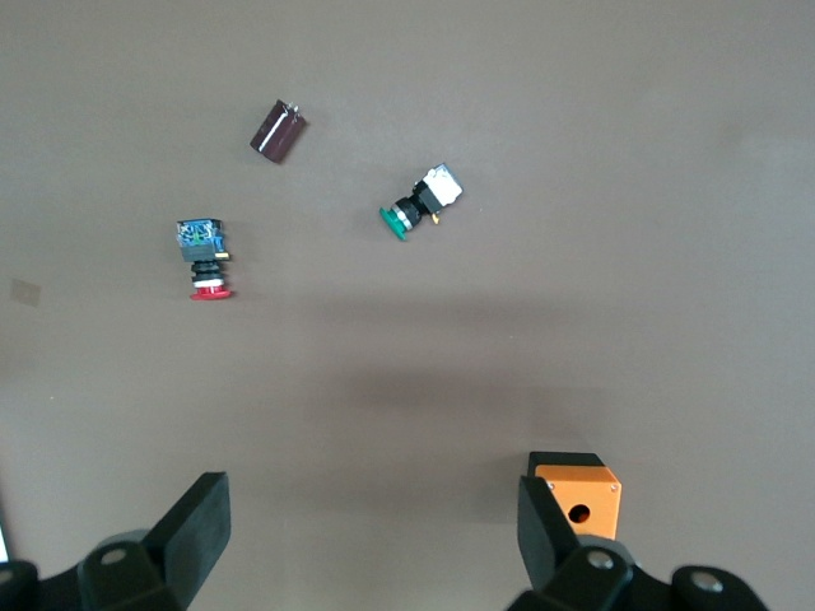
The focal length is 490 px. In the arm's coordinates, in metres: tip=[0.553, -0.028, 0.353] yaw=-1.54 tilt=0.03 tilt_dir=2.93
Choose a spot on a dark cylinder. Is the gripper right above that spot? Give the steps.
Dark cylinder: pixel (278, 133)
Where the gripper would land: (399, 314)
Offset right in the picture ≈ -0.110 m
Offset up in the picture ≈ 0.179 m
Picture right, in the arm's axes = (cos(yaw), sin(yaw)) = (cos(-1.54), sin(-1.54)) = (0.031, -1.000)
Picture up, in the arm's axes = (-sin(yaw), cos(yaw)) = (1.000, 0.031)
Move = offset right * picture right + offset up * picture up = -0.110 * (0.031, -1.000) + 0.179 * (1.000, 0.031) = (0.176, 0.116) m
Target = tip + move = (0.553, -0.028) + (0.176, 0.116) = (0.729, 0.088) m
Length of the move = sqrt(0.176^2 + 0.116^2) = 0.211 m
Lined up (within 0.02 m)? 0.211 >= 0.02, so no
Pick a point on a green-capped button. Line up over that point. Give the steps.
Green-capped button: pixel (418, 205)
Where the gripper would land: (399, 314)
Offset right in the picture ≈ 0.020 m
Offset up in the picture ≈ 0.110 m
Picture right, in the arm's axes = (cos(yaw), sin(yaw)) = (cos(-1.54), sin(-1.54)) = (0.031, -1.000)
Picture up, in the arm's axes = (-sin(yaw), cos(yaw)) = (1.000, 0.031)
Move = offset right * picture right + offset up * picture up = 0.020 * (0.031, -1.000) + 0.110 * (1.000, 0.031) = (0.111, -0.017) m
Target = tip + move = (0.553, -0.028) + (0.111, -0.017) = (0.664, -0.045) m
Length of the move = sqrt(0.111^2 + (-0.017)^2) = 0.112 m
Lined up to begin with (within 0.02 m)? 0.112 >= 0.02, so no
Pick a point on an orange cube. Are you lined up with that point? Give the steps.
Orange cube: pixel (578, 497)
Where the gripper would land: (399, 314)
Offset right in the picture ≈ 0.177 m
Offset up in the picture ≈ -0.179 m
Picture right, in the arm's axes = (cos(yaw), sin(yaw)) = (cos(-1.54), sin(-1.54)) = (0.031, -1.000)
Picture up, in the arm's axes = (-sin(yaw), cos(yaw)) = (1.000, 0.031)
Move = offset right * picture right + offset up * picture up = 0.177 * (0.031, -1.000) + (-0.179) * (1.000, 0.031) = (-0.174, -0.183) m
Target = tip + move = (0.553, -0.028) + (-0.174, -0.183) = (0.379, -0.211) m
Length of the move = sqrt((-0.174)^2 + (-0.183)^2) = 0.253 m
Lined up (within 0.02 m)? 0.253 >= 0.02, so no
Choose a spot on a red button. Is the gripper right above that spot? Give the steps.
Red button: pixel (205, 262)
Where the gripper would land: (399, 314)
Offset right in the picture ≈ -0.190 m
Offset up in the picture ≈ 0.059 m
Picture right, in the arm's axes = (cos(yaw), sin(yaw)) = (cos(-1.54), sin(-1.54)) = (0.031, -1.000)
Picture up, in the arm's axes = (-sin(yaw), cos(yaw)) = (1.000, 0.031)
Move = offset right * picture right + offset up * picture up = -0.190 * (0.031, -1.000) + 0.059 * (1.000, 0.031) = (0.053, 0.192) m
Target = tip + move = (0.553, -0.028) + (0.053, 0.192) = (0.606, 0.164) m
Length of the move = sqrt(0.053^2 + 0.192^2) = 0.199 m
Lined up (within 0.02 m)? 0.199 >= 0.02, so no
